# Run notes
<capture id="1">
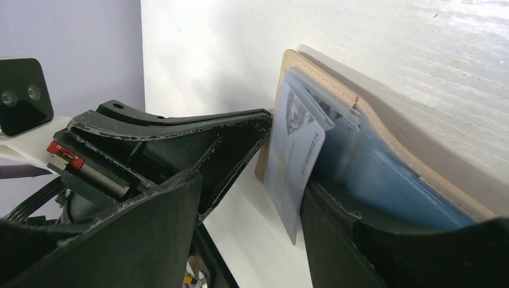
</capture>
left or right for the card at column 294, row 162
Right
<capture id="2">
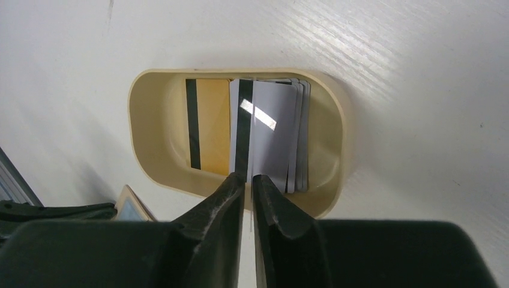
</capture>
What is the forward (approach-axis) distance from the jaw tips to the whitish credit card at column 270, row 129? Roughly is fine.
0.05 meters
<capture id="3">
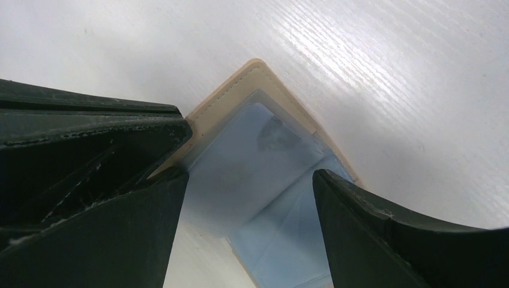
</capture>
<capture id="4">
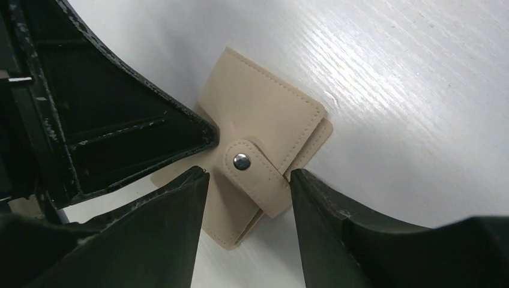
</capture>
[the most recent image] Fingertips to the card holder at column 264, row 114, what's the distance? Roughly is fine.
0.04 meters
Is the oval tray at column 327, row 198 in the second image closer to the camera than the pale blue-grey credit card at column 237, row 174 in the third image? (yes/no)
No
